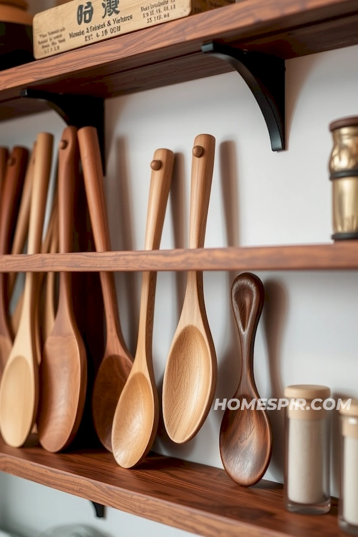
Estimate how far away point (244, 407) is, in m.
0.808
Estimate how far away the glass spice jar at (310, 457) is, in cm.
71.2
